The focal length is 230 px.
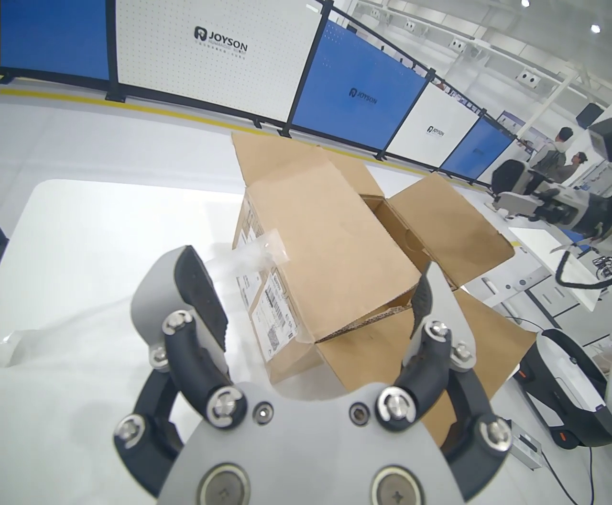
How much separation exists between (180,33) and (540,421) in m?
3.589

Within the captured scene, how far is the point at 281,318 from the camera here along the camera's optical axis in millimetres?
262

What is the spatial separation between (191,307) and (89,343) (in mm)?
307

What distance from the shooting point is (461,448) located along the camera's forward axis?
2.39 inches

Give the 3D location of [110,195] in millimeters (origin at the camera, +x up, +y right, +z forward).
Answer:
(105, -375, 406)

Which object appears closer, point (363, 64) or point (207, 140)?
point (207, 140)

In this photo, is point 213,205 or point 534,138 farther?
point 534,138

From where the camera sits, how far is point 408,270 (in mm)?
215

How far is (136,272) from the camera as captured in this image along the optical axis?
344 mm

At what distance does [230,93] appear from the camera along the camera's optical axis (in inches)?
78.17

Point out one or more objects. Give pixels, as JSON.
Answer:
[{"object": "crumpled clear plastic wrapper", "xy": [260, 246]}]

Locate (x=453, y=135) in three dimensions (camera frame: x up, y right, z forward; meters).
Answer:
(1.705, 2.050, 3.222)

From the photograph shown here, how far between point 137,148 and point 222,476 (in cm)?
188.8

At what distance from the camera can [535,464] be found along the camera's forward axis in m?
1.033

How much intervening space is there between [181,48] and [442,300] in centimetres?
239.3

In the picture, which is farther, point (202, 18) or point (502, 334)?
point (202, 18)

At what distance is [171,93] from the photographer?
5.902 ft

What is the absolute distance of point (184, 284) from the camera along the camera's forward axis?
90 millimetres
